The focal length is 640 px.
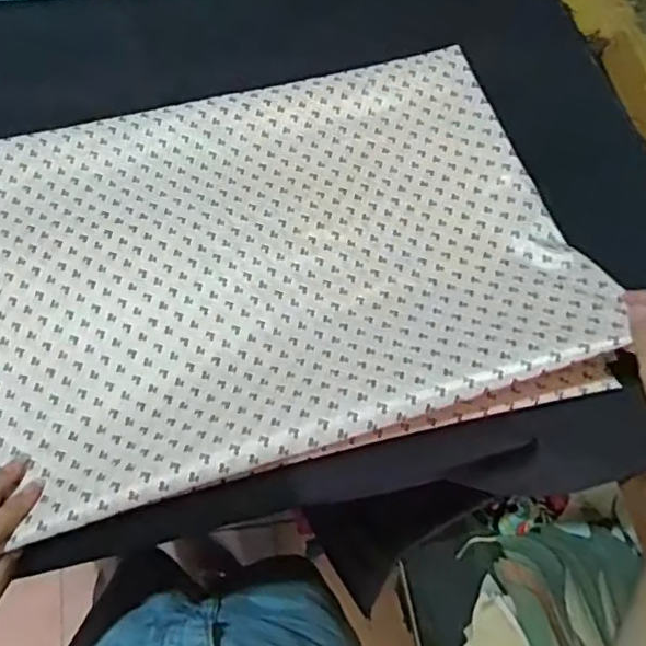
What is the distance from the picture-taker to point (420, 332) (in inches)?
18.48

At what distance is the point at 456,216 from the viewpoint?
1.736 ft

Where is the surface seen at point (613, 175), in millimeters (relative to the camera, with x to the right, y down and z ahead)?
(257, -135, 593)

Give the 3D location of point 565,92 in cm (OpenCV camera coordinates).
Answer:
(22.7, -22.1, 61.3)

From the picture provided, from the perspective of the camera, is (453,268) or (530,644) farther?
(530,644)

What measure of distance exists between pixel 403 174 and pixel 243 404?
0.791 ft

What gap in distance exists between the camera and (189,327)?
1.545ft

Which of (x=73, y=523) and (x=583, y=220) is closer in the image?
(x=73, y=523)

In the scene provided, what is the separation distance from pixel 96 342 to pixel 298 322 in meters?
0.148

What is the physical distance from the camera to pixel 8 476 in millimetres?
411

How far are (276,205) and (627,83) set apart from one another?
360mm

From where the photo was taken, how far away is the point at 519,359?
437 millimetres

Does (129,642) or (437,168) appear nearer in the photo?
(129,642)

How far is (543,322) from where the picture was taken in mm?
459

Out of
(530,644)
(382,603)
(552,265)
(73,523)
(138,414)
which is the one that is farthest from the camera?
(382,603)

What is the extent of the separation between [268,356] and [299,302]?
5.0 centimetres

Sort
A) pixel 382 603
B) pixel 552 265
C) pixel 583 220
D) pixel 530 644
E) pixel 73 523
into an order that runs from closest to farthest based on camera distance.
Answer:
1. pixel 73 523
2. pixel 552 265
3. pixel 583 220
4. pixel 530 644
5. pixel 382 603

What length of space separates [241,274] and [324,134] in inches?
5.96

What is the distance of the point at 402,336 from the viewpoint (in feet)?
1.535

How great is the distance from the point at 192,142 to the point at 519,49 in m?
0.339

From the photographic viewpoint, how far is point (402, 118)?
1.825 ft

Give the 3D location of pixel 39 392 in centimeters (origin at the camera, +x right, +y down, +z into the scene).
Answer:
(-19.9, 4.7, 44.0)

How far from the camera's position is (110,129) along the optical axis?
511 millimetres
